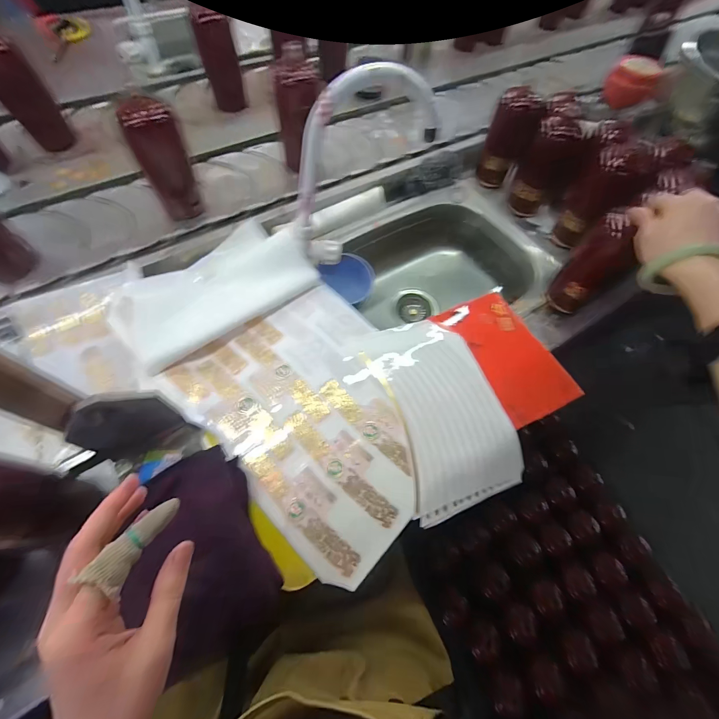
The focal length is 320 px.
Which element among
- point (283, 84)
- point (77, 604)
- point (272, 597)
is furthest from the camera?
point (283, 84)

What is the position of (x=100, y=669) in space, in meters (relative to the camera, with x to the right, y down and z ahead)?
(-0.157, 0.188, 0.195)

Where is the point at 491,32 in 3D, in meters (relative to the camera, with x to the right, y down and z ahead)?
(0.399, -0.987, 0.971)

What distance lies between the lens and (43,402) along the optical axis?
0.303 m

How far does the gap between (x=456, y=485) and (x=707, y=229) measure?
0.398 meters

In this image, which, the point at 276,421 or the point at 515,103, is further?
the point at 515,103

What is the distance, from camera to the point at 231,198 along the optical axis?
0.628 m

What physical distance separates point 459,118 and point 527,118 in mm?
334

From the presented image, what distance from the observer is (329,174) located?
67.9cm

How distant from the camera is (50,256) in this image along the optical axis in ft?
1.770

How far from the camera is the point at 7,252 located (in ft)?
1.621

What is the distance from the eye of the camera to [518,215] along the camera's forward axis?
0.694 meters

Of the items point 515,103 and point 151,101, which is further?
point 515,103

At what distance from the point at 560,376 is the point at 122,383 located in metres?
0.647

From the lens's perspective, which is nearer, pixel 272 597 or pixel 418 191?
pixel 272 597

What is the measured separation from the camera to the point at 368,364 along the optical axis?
0.488 m

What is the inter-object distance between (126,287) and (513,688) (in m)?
1.070

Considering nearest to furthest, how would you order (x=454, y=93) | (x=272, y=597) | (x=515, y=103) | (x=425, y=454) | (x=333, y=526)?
(x=272, y=597), (x=333, y=526), (x=425, y=454), (x=515, y=103), (x=454, y=93)

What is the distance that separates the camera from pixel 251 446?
429mm

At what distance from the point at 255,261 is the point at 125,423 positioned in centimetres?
32.7

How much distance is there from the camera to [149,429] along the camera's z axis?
40.8 cm

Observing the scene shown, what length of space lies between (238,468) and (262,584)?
0.441 ft

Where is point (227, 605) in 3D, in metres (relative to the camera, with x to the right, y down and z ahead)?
(-0.127, 0.236, 0.309)
